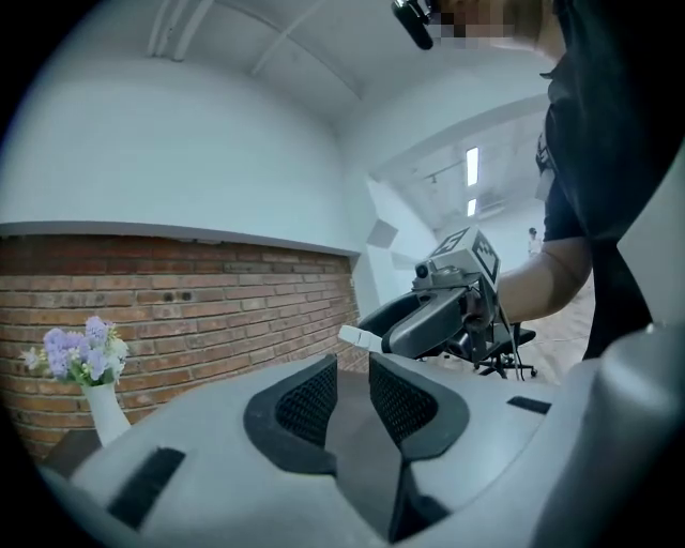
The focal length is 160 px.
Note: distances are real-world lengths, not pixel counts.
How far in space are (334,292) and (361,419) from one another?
0.795m

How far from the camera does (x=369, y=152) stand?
49.93 inches

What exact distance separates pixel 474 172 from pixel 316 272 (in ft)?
11.062

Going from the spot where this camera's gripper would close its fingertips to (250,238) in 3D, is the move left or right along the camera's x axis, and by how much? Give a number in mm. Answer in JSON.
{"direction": "left", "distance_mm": 417}

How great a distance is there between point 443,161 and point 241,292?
10.553 feet

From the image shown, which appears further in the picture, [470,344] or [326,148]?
[326,148]

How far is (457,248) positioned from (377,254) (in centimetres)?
114.8

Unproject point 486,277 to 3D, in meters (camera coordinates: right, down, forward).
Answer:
(0.148, 0.004, 0.139)

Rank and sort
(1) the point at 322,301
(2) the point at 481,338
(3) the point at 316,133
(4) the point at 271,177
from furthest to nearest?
(3) the point at 316,133 > (1) the point at 322,301 > (4) the point at 271,177 > (2) the point at 481,338

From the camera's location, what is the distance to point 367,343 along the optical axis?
12.6 cm

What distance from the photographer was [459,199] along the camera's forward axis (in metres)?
3.176

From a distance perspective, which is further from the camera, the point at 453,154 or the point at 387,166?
the point at 453,154

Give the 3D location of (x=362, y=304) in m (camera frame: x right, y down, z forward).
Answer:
(0.125, 0.231, 1.216)

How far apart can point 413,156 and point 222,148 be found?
4.570 feet

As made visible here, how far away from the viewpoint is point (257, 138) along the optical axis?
708mm

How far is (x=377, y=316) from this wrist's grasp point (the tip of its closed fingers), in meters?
0.077

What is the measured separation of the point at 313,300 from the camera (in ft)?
3.061

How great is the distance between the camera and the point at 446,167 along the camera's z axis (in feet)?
7.345

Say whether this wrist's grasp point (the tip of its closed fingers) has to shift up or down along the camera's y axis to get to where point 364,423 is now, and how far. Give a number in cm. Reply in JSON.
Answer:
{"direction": "down", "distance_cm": 32.6}

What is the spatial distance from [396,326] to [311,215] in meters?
0.908

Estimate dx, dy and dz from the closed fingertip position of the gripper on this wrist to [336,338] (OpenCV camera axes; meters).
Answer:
(-0.068, 0.356, 0.872)

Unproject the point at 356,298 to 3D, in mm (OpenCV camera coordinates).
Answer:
(85, 185, 1245)

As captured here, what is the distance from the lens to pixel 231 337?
21.86 inches

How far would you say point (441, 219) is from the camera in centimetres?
406.8

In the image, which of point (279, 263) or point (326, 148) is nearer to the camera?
point (279, 263)

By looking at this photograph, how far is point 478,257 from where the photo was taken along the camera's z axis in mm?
144

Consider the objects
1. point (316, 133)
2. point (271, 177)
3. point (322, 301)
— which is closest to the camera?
point (271, 177)
